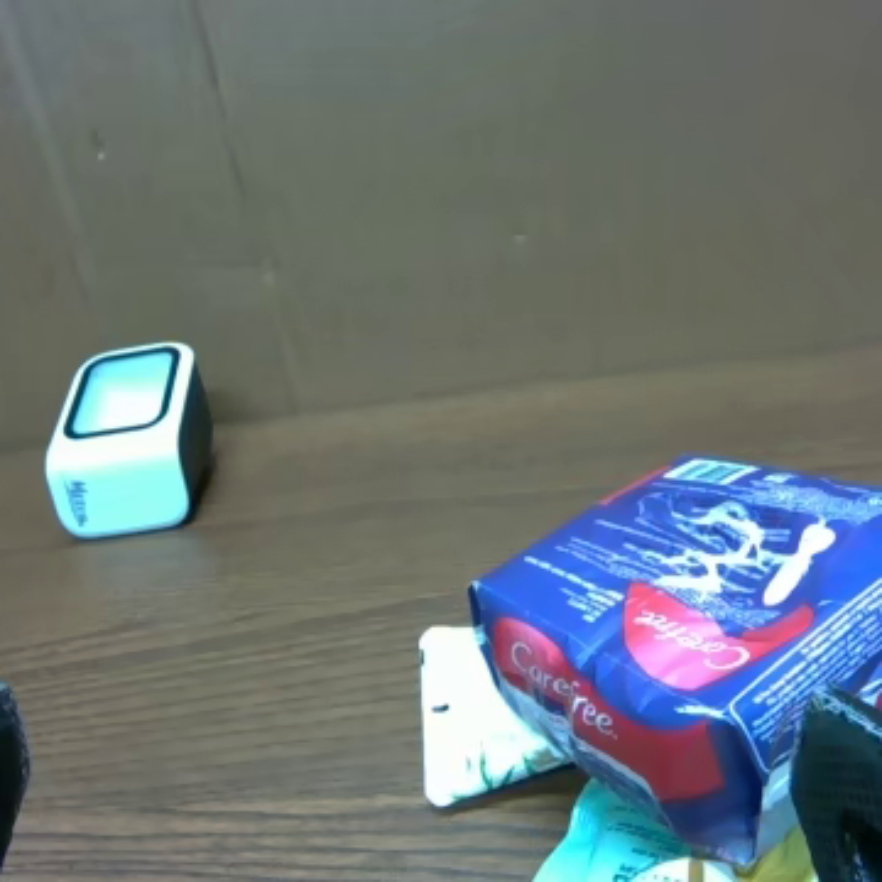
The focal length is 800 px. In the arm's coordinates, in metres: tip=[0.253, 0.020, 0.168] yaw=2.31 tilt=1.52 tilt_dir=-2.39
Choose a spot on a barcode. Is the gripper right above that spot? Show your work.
Barcode: at (701, 469)
Spot straight below the gripper: below the image
Error right in the image: about 0.096 m
Error up in the image: about 0.191 m
Image right, in the arm's axes = (cos(yaw), sin(yaw)) = (cos(2.31), sin(2.31)) = (-0.674, 0.739)
Image up, in the arm's axes = (-sin(yaw), cos(yaw)) = (-0.739, -0.674)
Move = error right * image right + error up * image up = 0.096 * (-0.674, 0.739) + 0.191 * (-0.739, -0.674) = (-0.206, -0.058) m
Goal = tip + move = (0.253, 0.020) + (-0.206, -0.058) = (0.047, -0.038) m
Distance to move = sqrt((-0.206)^2 + (-0.058)^2) = 0.214 m
Lined up (within 0.02 m)? 0.214 >= 0.02, so no
